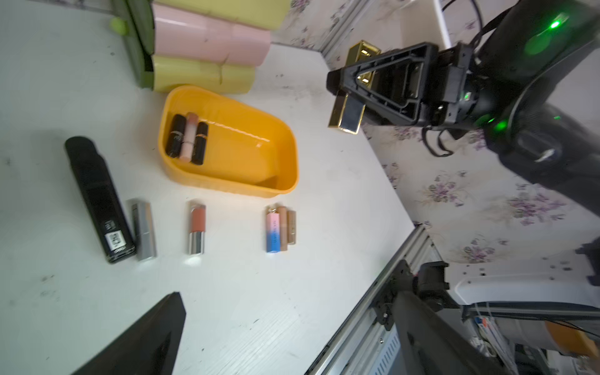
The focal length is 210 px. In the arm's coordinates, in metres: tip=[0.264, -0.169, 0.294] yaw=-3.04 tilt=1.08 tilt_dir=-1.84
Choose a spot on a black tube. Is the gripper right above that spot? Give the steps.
Black tube: at (97, 201)
Going straight down, the gripper lands at: (186, 306)
Gap right in the picture ≈ -0.128 m
Gap up in the picture ≈ 0.104 m
Picture right, in the arm's axes = (cos(yaw), sin(yaw)) = (cos(-3.04), sin(-3.04)) = (-0.995, -0.101)
Picture up, in the arm's axes = (-sin(yaw), cos(yaw)) = (0.101, -0.995)
Move = gap right · picture right + gap up · picture up = -0.128 · (-0.995, -0.101) + 0.104 · (0.101, -0.995) = (0.138, -0.091) m
New position = tip + move = (0.264, -0.169) + (0.138, -0.091) = (0.402, -0.260) m
Length of the move = √(0.138² + (-0.091)²) = 0.165 m
Lined up (within 0.02 m)? 0.165 ≥ 0.02, so no
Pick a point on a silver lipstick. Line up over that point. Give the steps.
Silver lipstick: at (145, 231)
Going straight down, the gripper lands at: (186, 306)
Gap right in the picture ≈ -0.075 m
Gap up in the picture ≈ 0.085 m
Picture right, in the arm's axes = (cos(yaw), sin(yaw)) = (cos(-3.04), sin(-3.04)) = (-0.995, -0.101)
Picture up, in the arm's axes = (-sin(yaw), cos(yaw)) = (0.101, -0.995)
Move = gap right · picture right + gap up · picture up = -0.075 · (-0.995, -0.101) + 0.085 · (0.101, -0.995) = (0.083, -0.077) m
New position = tip + move = (0.264, -0.169) + (0.083, -0.077) = (0.347, -0.246) m
Length of the move = √(0.083² + (-0.077)²) = 0.113 m
Lined up to begin with (within 0.02 m)? 0.113 ≥ 0.02, so no
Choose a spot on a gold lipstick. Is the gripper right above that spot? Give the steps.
Gold lipstick: at (347, 113)
Going straight down, the gripper lands at: (186, 306)
Gap right in the picture ≈ 0.060 m
Gap up in the picture ≈ 0.150 m
Picture right, in the arm's axes = (cos(yaw), sin(yaw)) = (cos(-3.04), sin(-3.04)) = (-0.995, -0.101)
Picture up, in the arm's axes = (-sin(yaw), cos(yaw)) = (0.101, -0.995)
Move = gap right · picture right + gap up · picture up = 0.060 · (-0.995, -0.101) + 0.150 · (0.101, -0.995) = (-0.045, -0.155) m
New position = tip + move = (0.264, -0.169) + (-0.045, -0.155) = (0.219, -0.324) m
Length of the move = √((-0.045)² + (-0.155)²) = 0.161 m
Lined up (within 0.02 m)? 0.161 ≥ 0.02, so no
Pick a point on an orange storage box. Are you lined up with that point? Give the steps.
Orange storage box: at (243, 155)
Going straight down, the gripper lands at: (186, 306)
Gap right in the picture ≈ 0.050 m
Gap up in the picture ≈ 0.260 m
Picture right, in the arm's axes = (cos(yaw), sin(yaw)) = (cos(-3.04), sin(-3.04)) = (-0.995, -0.101)
Picture up, in the arm's axes = (-sin(yaw), cos(yaw)) = (0.101, -0.995)
Move = gap right · picture right + gap up · picture up = 0.050 · (-0.995, -0.101) + 0.260 · (0.101, -0.995) = (-0.023, -0.264) m
New position = tip + move = (0.264, -0.169) + (-0.023, -0.264) = (0.241, -0.433) m
Length of the move = √((-0.023)² + (-0.264)²) = 0.265 m
Lined up (within 0.02 m)? 0.265 ≥ 0.02, so no
